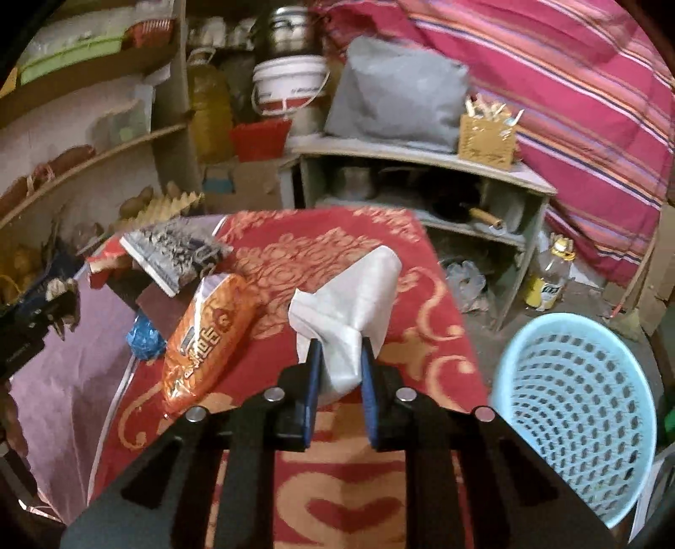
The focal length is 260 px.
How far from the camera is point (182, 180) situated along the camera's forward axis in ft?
2.501

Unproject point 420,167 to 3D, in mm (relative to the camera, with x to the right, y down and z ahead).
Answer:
(269, -358, 768)

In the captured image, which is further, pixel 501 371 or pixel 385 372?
pixel 501 371

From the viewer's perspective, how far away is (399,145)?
0.695 m

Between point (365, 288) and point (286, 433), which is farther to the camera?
point (365, 288)

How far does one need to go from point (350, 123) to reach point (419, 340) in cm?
82.2

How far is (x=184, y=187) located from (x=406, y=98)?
79.4 cm

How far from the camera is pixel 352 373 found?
104 mm

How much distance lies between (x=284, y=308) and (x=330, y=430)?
0.138 meters

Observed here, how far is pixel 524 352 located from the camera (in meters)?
0.215

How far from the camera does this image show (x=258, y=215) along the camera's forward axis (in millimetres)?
430

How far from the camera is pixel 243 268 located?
1.070 ft

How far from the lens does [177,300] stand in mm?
217

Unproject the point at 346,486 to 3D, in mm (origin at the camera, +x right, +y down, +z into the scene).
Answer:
(5, 137, 129)

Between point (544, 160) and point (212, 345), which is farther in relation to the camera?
point (544, 160)

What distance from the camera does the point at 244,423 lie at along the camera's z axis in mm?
61

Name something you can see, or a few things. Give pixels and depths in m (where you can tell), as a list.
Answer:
- blue wrapper (146, 334): 0.202 m
- grey printed booklet (177, 258): 0.211 m
- low grey cabinet (422, 169)
- red patterned cloth (422, 346): 0.216 m
- orange snack bag (207, 334): 0.192 m
- white tissue (355, 313): 0.123 m

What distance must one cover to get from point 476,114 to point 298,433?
79.6 centimetres
